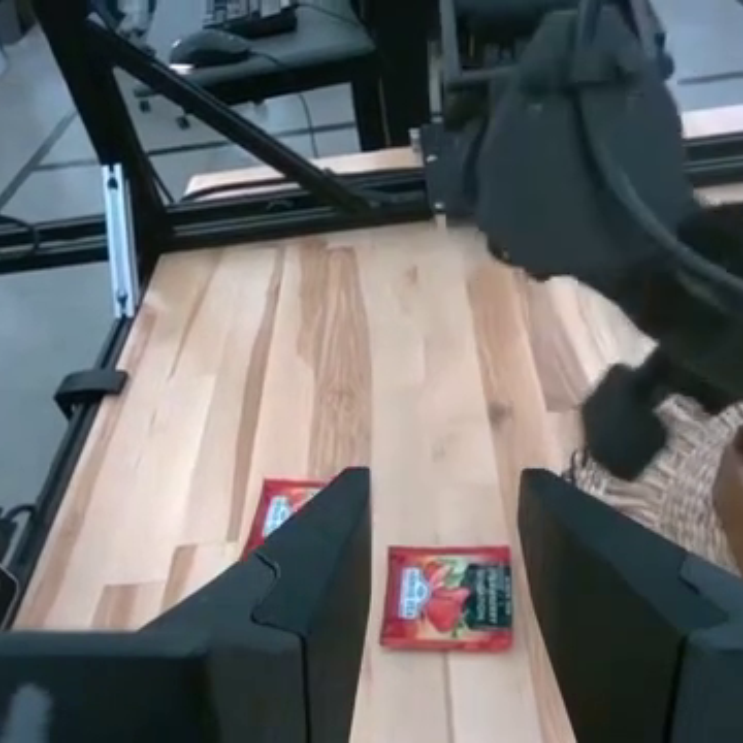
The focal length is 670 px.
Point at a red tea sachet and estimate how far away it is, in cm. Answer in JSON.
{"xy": [450, 580], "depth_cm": 40.1}
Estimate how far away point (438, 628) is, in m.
0.38
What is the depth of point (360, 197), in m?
0.71
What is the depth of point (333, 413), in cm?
52.2
